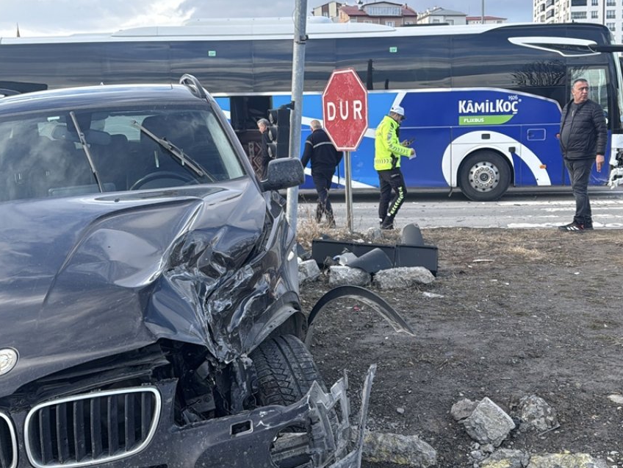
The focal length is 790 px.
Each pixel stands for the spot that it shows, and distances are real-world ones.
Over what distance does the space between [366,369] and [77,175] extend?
2108 mm

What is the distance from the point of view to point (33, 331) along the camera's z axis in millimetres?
2424

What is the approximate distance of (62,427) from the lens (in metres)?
2.33

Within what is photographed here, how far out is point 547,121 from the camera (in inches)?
646

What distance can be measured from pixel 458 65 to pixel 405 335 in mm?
12105

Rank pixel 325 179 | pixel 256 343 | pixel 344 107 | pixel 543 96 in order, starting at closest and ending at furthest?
1. pixel 256 343
2. pixel 344 107
3. pixel 325 179
4. pixel 543 96

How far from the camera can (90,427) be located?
2.35 m

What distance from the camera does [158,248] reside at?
2.94m

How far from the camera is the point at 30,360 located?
234 cm

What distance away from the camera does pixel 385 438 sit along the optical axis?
3786mm

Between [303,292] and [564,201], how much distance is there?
11.0m

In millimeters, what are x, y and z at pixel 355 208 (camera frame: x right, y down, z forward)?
(941, -536, 16739)

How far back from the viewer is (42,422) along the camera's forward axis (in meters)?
2.31

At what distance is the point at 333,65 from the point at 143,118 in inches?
513

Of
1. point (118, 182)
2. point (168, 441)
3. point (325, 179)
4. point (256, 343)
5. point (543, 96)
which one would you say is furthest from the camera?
point (543, 96)

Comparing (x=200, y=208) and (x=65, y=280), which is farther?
(x=200, y=208)

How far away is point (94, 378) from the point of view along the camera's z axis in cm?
240

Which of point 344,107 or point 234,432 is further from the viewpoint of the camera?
point 344,107

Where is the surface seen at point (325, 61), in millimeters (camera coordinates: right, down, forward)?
(314, -3731, 17201)

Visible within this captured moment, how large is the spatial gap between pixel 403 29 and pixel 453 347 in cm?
1308

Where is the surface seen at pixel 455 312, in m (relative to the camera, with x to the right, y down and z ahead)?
(1.17, 0.64, 6.39)

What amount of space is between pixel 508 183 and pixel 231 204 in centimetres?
1417

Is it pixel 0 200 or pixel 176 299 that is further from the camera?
pixel 0 200
